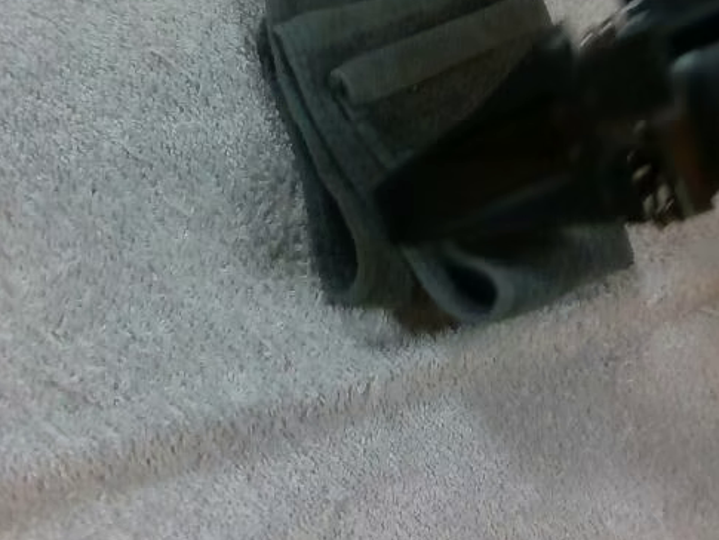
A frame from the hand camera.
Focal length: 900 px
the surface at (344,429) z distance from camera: 13.8 in
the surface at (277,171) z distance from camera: 14.5 in
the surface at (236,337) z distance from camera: 13.3 in
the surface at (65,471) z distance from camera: 11.6 in
